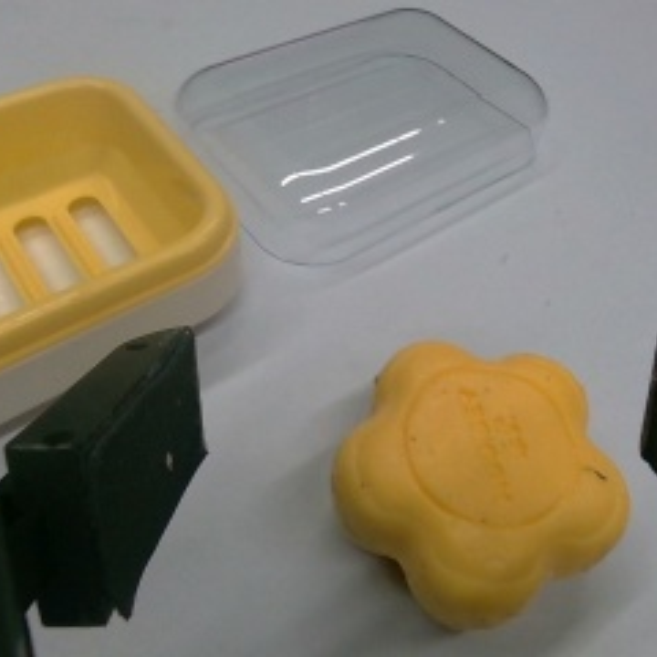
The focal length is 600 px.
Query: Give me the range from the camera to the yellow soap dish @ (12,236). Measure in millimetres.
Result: Relative to the camera, the yellow soap dish @ (12,236) sits at a depth of 184 mm.
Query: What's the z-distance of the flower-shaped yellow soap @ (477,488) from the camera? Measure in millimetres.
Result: Along the camera's viewing axis, the flower-shaped yellow soap @ (477,488) is 121 mm out.
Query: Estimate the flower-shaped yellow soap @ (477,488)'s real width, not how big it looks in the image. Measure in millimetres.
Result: The estimated width of the flower-shaped yellow soap @ (477,488) is 59 mm.
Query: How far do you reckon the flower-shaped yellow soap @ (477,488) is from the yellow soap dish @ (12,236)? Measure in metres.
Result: As the crow flies, the flower-shaped yellow soap @ (477,488) to the yellow soap dish @ (12,236) is 0.159 m.
